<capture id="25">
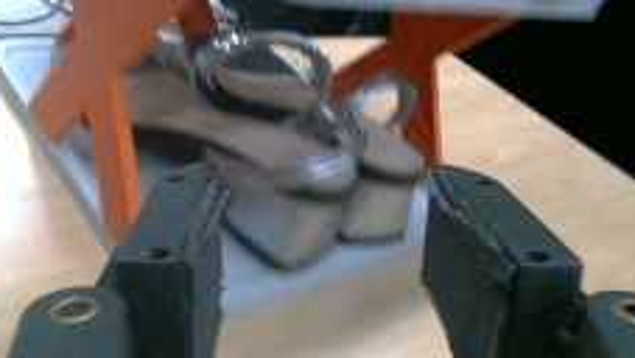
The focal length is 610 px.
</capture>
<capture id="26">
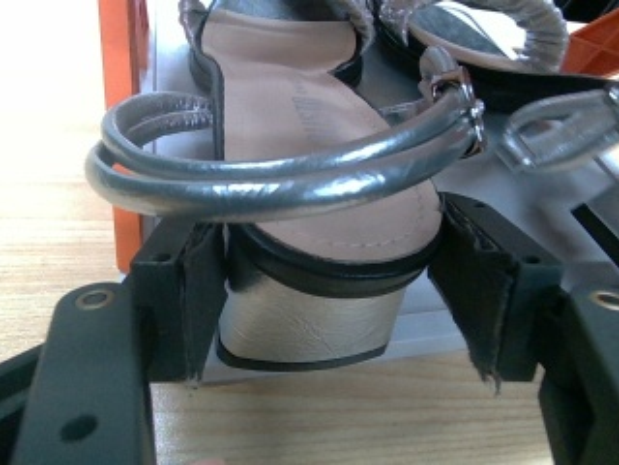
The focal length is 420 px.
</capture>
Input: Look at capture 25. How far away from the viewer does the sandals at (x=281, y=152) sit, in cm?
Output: 30
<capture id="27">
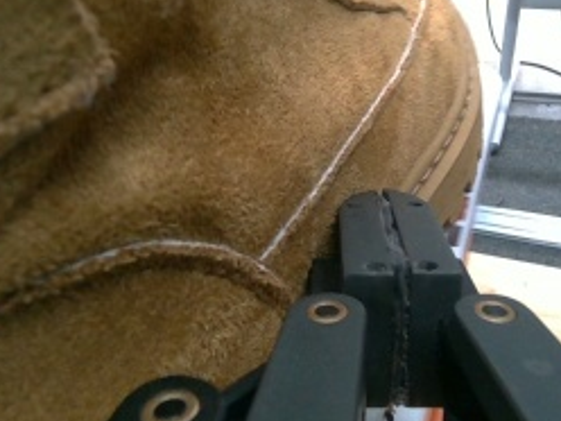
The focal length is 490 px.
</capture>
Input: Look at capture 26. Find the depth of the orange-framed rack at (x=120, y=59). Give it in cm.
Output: 11
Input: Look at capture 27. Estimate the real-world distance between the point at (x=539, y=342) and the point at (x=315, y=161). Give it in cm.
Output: 6
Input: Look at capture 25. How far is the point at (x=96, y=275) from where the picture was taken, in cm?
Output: 28
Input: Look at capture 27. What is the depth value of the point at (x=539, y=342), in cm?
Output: 6
